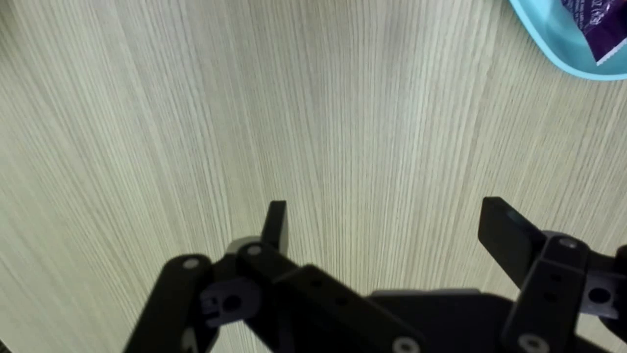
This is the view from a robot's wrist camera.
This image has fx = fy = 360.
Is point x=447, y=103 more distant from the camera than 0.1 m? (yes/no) Yes
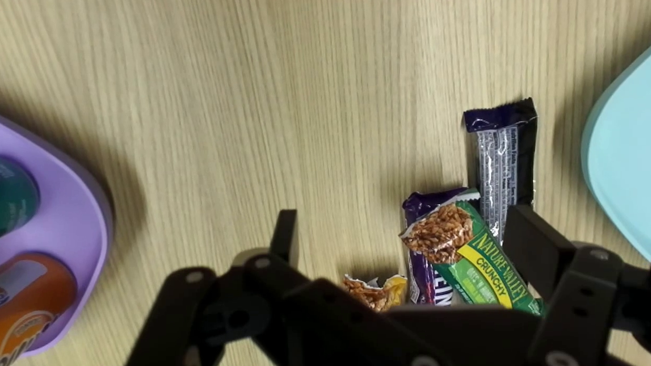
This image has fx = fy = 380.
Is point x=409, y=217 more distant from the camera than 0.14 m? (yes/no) Yes
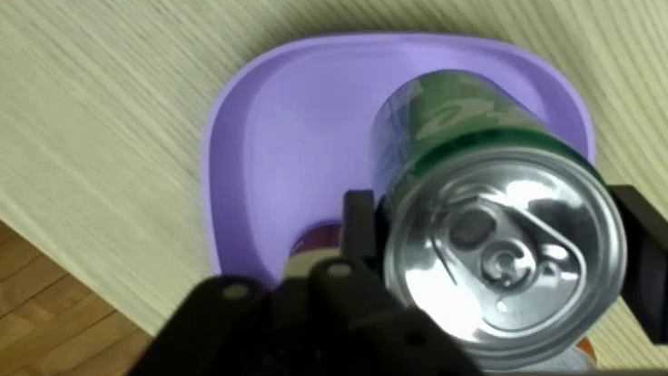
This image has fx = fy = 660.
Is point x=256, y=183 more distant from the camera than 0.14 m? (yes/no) Yes
